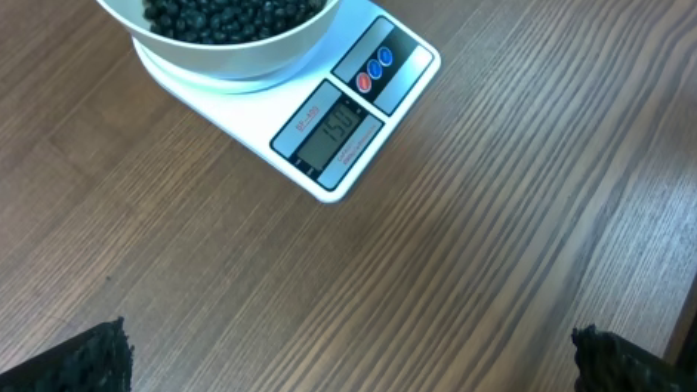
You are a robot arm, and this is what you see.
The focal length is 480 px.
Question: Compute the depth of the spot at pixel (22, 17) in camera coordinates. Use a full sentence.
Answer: In this image, the depth of the spot at pixel (22, 17) is roughly 368 mm.

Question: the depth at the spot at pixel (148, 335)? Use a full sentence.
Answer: Relative to the camera, the spot at pixel (148, 335) sits at a depth of 310 mm.

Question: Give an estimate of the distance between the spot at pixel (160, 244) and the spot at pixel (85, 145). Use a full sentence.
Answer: The distance from the spot at pixel (160, 244) to the spot at pixel (85, 145) is 92 mm.

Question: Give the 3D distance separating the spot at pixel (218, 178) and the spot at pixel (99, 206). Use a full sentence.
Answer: The segment joining the spot at pixel (218, 178) and the spot at pixel (99, 206) has a length of 80 mm.

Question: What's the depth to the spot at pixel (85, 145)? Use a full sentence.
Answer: Measured from the camera, the spot at pixel (85, 145) is 342 mm away.

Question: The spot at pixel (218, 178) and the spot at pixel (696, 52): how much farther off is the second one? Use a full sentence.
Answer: In this image, the spot at pixel (696, 52) is behind the spot at pixel (218, 178) by roughly 68 mm.

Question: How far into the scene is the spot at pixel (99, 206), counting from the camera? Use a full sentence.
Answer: The spot at pixel (99, 206) lies at roughly 331 mm from the camera.

